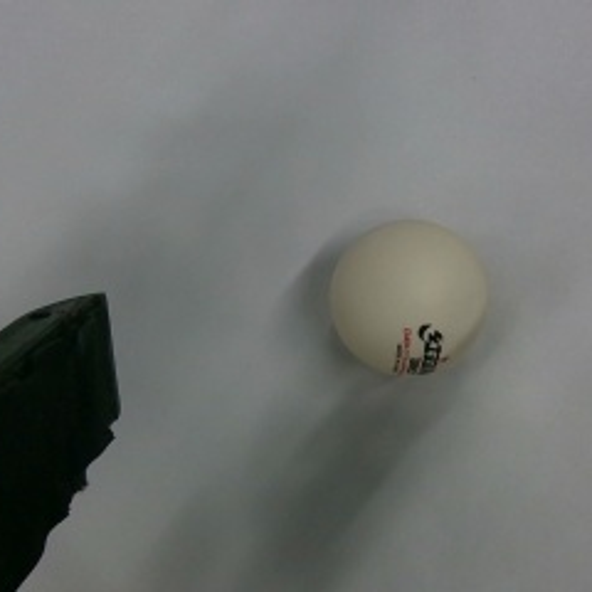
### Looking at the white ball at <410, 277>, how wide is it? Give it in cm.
About 4 cm.

